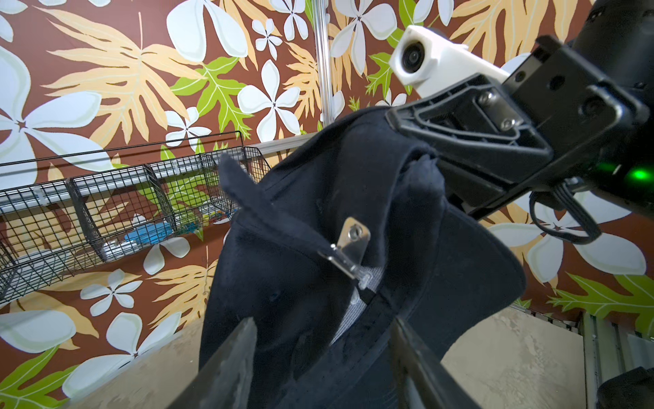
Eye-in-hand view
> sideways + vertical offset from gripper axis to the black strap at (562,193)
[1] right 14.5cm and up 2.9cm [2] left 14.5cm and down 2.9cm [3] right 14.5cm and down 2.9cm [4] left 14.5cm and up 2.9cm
1
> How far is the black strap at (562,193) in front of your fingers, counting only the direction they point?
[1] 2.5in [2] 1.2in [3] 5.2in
1
